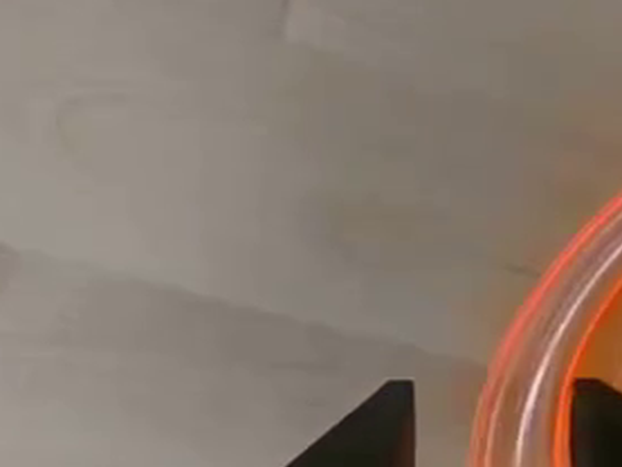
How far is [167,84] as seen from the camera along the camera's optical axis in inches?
4.79

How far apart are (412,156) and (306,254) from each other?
0.026 meters

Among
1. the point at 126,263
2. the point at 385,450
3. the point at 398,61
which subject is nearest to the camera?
the point at 385,450

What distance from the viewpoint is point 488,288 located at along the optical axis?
130 mm

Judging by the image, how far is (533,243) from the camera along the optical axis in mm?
125

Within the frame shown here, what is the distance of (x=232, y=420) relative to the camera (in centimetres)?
15.0

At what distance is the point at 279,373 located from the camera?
144mm

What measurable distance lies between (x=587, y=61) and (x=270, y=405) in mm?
88

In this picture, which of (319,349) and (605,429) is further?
(319,349)

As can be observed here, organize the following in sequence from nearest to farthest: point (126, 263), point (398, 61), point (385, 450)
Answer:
point (385, 450) < point (398, 61) < point (126, 263)

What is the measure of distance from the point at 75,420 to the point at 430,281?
0.260ft

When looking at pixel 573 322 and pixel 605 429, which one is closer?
pixel 605 429

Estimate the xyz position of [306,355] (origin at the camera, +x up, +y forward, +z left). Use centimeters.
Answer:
(-2.4, 14.1, 0.1)

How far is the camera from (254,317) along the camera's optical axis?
0.139 metres

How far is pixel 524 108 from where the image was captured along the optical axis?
0.115 metres

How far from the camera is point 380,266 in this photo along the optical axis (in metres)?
0.131

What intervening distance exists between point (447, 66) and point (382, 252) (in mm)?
34

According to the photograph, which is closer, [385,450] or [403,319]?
[385,450]

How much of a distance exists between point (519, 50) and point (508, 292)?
0.142 ft

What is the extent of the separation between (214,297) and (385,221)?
0.035m

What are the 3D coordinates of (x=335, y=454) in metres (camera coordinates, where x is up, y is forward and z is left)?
(-0.024, 0.078, -0.003)

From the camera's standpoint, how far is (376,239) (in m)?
0.129

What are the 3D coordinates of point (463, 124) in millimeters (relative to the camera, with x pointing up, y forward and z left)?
(18, 118, -25)
